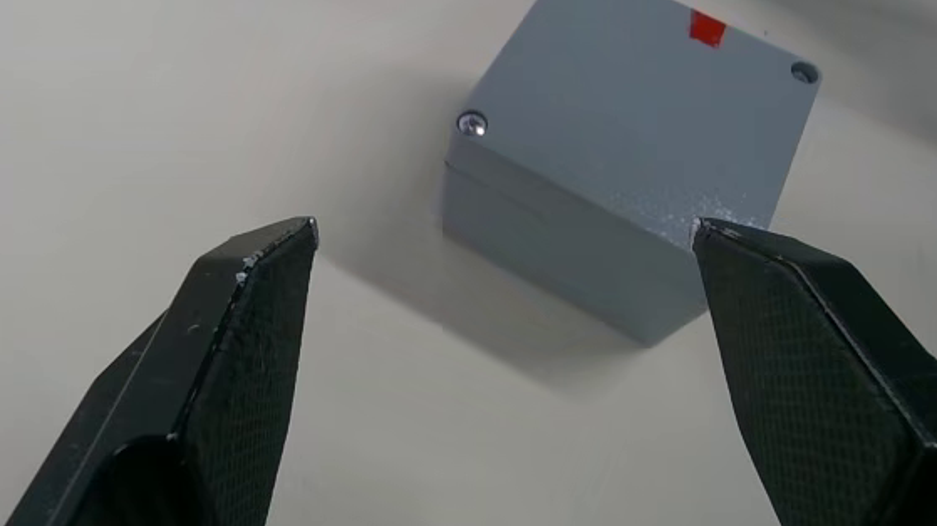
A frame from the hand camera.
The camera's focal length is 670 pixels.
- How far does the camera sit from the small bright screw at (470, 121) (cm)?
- It's about 15.9 centimetres away.
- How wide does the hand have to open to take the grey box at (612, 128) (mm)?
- About 74 millimetres.
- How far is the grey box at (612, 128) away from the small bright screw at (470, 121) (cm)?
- roughly 3.5 centimetres
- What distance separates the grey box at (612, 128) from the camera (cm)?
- I'd say 16.1 centimetres.
